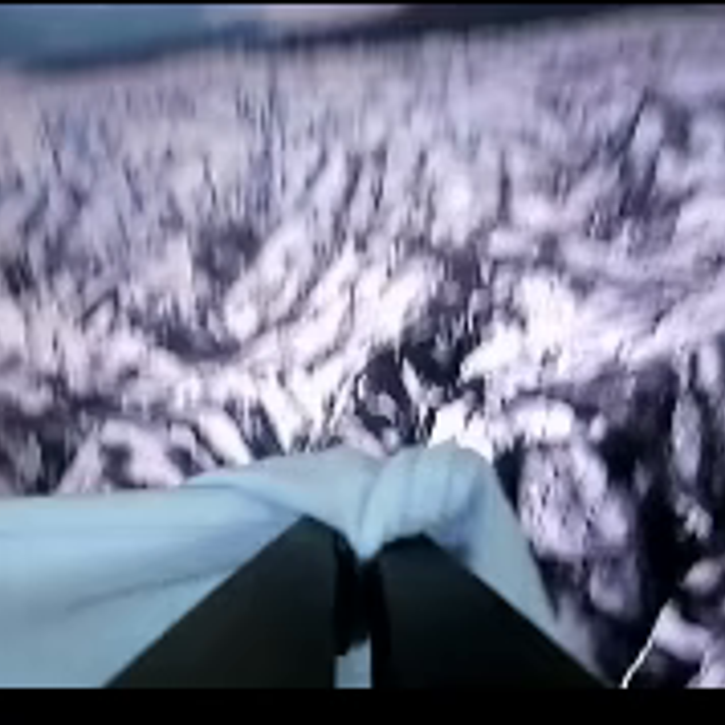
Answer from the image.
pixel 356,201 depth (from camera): 70 cm
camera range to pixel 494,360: 63 cm
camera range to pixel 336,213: 70 cm
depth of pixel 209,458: 64 cm
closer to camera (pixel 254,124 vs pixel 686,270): pixel 686,270
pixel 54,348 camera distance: 70 cm
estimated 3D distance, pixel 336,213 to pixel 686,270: 25 cm
